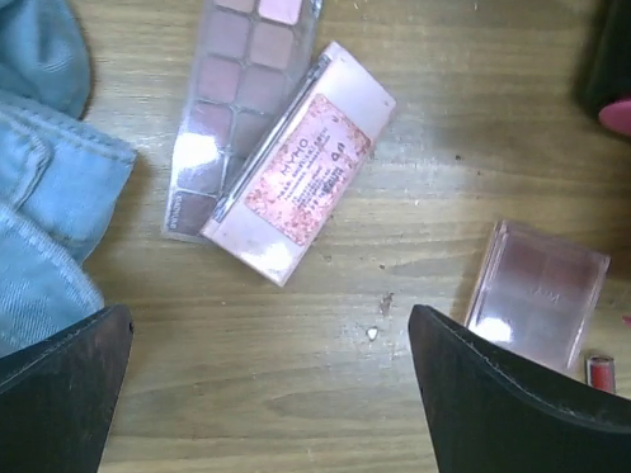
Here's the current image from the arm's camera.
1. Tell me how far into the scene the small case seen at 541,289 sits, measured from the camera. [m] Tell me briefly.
The depth is 0.266 meters.
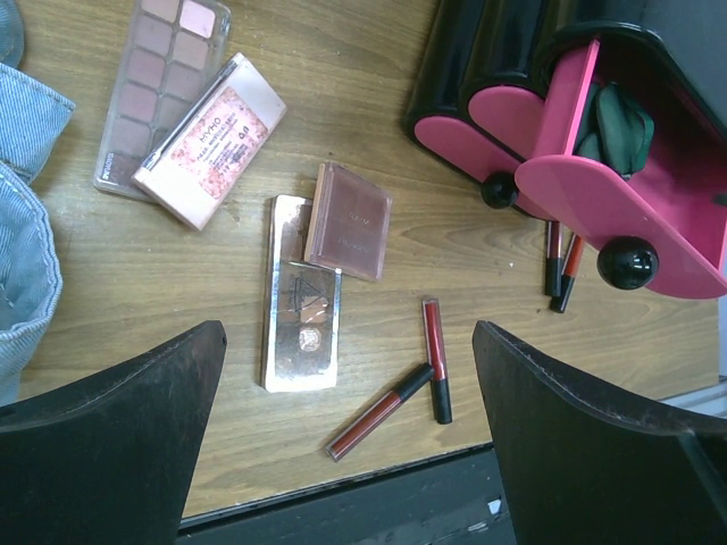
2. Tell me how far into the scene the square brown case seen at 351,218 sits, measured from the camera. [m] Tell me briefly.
The depth is 0.306 meters.
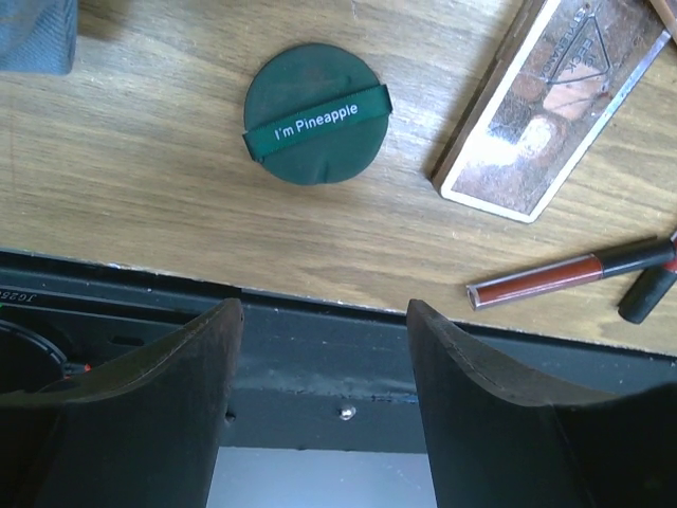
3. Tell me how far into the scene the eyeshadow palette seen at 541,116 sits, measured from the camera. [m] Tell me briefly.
The depth is 0.156 meters.
